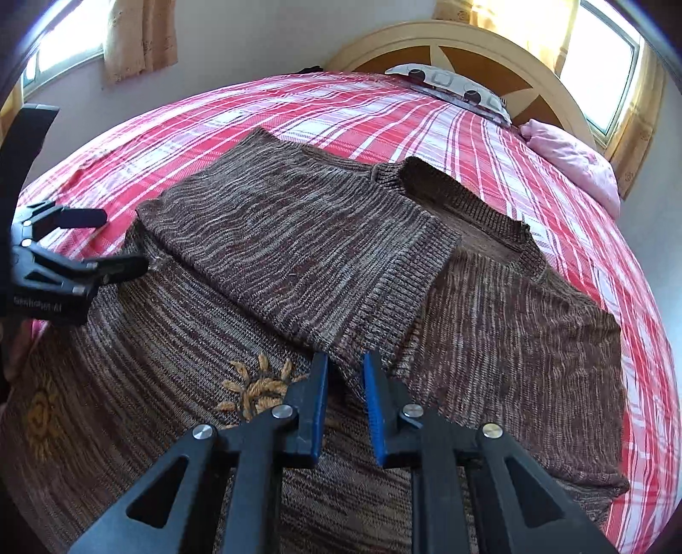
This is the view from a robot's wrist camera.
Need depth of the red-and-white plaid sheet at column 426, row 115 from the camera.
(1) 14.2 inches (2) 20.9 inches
(2)
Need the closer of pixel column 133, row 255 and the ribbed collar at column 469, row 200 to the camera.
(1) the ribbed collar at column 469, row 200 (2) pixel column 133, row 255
(2)
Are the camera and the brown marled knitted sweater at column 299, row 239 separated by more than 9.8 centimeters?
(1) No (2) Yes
(2)
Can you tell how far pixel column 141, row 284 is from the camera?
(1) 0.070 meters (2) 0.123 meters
(2)
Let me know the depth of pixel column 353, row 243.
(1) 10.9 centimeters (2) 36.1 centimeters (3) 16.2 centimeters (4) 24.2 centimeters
(3)
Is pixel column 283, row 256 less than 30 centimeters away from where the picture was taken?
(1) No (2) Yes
(2)
